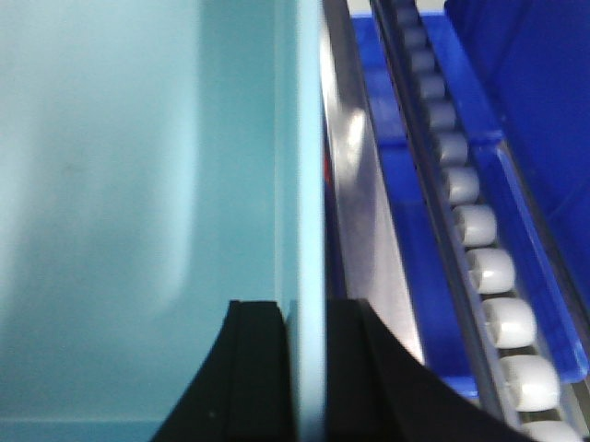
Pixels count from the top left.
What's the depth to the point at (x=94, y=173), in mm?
222 millimetres

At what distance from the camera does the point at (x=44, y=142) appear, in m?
0.22 metres

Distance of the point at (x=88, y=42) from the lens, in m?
0.22 metres

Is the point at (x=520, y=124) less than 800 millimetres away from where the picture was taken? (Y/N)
Y

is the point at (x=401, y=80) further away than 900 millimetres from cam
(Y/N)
N

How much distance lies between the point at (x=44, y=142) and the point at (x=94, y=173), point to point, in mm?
28 millimetres

